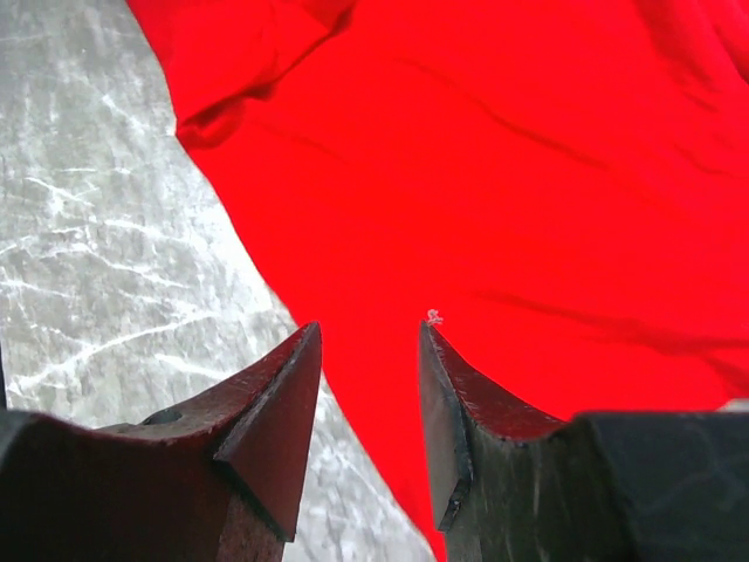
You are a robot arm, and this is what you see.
Question: The red cloth located at [523, 170]: nearer than 500 millimeters to the end effector's fingertips?
Answer: Yes

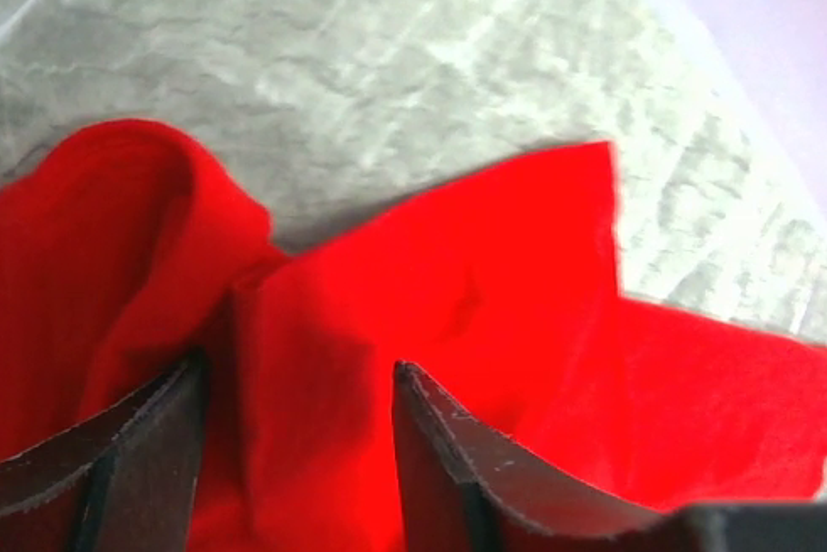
Question: The red cloth located at [127, 255]: nearer than 91 millimeters to the end effector's fingertips?
Answer: Yes

